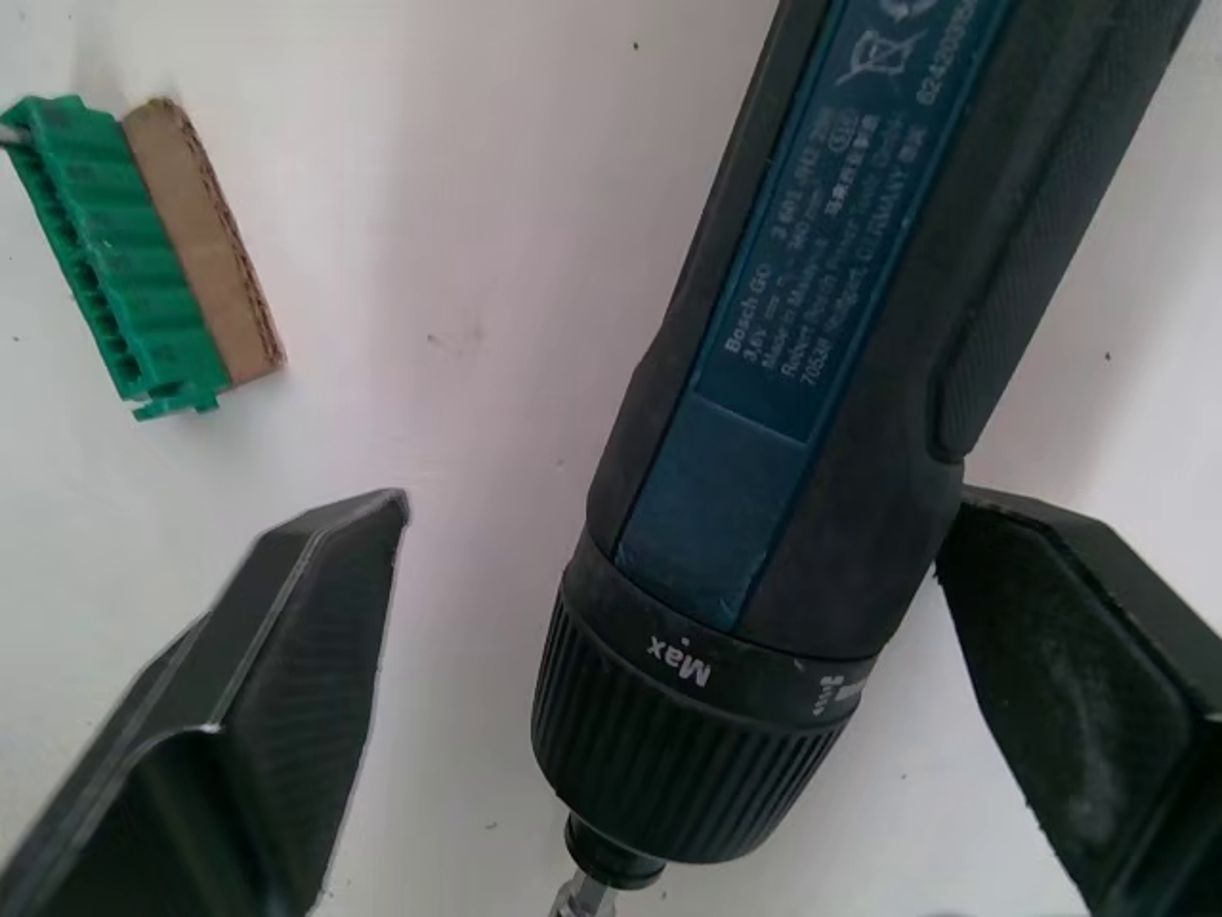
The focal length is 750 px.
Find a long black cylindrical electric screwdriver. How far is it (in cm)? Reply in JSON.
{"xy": [927, 148], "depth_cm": 6.4}
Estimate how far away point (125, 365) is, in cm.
11.3
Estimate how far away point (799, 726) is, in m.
0.081
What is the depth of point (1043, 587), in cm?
7.5
